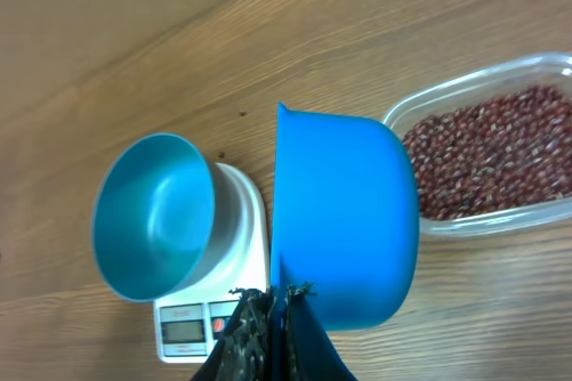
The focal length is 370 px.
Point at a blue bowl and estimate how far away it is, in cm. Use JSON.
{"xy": [153, 220], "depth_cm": 43.6}
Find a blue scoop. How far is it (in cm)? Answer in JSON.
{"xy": [346, 199], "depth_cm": 10.2}
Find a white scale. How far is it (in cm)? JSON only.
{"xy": [193, 311], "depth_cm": 41.0}
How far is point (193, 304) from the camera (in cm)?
41.2
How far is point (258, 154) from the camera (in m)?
0.445
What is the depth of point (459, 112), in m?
0.307
